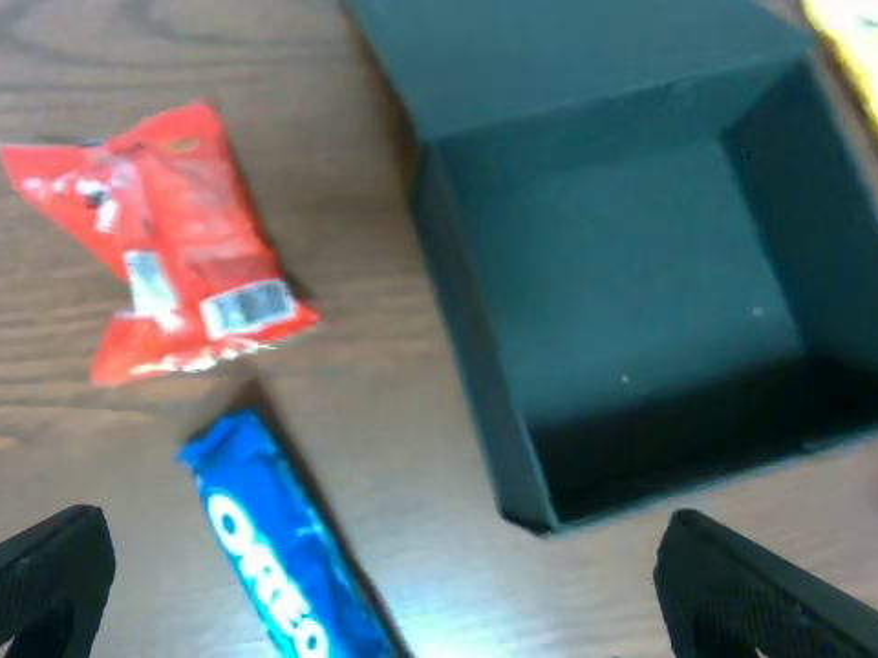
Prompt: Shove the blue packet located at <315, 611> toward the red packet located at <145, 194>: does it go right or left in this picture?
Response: Left.

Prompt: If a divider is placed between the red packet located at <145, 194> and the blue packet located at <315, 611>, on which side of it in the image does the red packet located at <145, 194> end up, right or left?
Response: Left.

